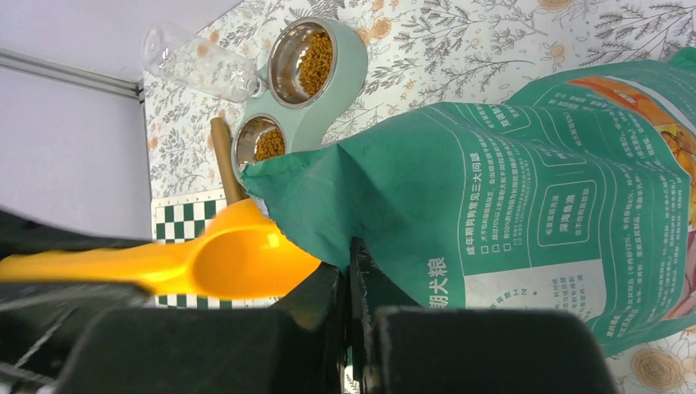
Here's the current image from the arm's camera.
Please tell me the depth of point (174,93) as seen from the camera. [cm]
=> Around 79.1 centimetres.
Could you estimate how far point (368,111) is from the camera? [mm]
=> Somewhere near 521 millimetres.
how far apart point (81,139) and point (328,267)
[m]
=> 0.951 metres or so.
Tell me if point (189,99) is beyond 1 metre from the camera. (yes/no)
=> No.
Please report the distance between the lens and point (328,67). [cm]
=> Somewhere near 52.5 centimetres.
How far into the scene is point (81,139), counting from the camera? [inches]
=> Depth: 32.0 inches.
